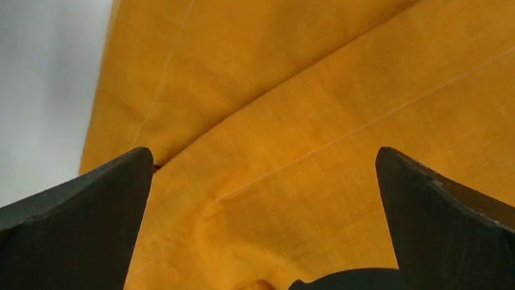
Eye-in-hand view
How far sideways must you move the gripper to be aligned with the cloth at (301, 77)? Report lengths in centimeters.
right by 2.2 centimetres
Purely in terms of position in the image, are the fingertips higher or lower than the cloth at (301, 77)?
lower
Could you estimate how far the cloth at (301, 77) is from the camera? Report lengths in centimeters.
22.8 centimetres
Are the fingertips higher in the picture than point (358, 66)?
no
